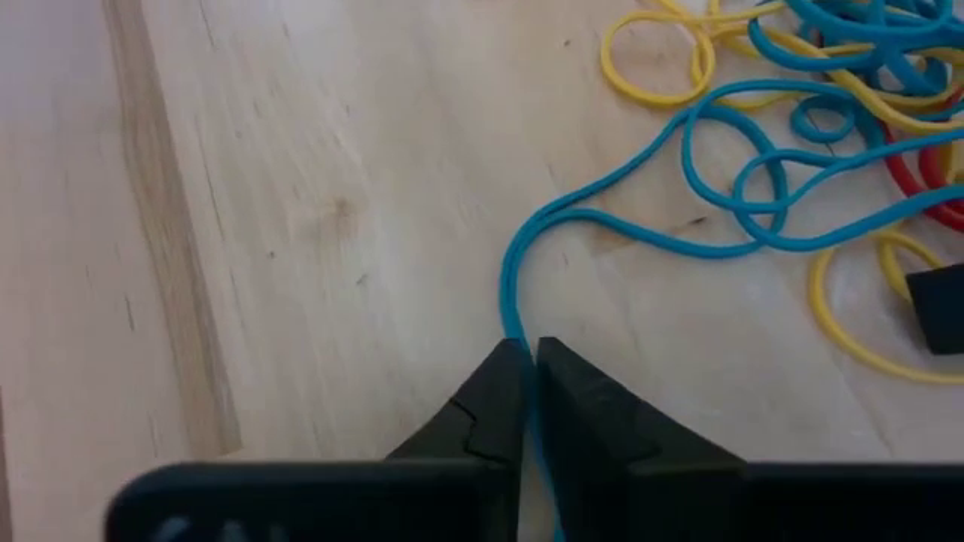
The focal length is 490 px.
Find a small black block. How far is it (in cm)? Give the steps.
Position in the image: (936, 285)
Edge pixels: (935, 270), (935, 353)
Span in pixels = 353 - 270 = 83 px
Physical span: about 1.8 cm
Depth = focal length * physical span / span in pixels = 490 * 1.8 / 83 = 10.6 cm
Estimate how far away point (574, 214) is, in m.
0.11
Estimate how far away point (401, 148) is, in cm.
11.1
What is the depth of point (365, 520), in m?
0.04
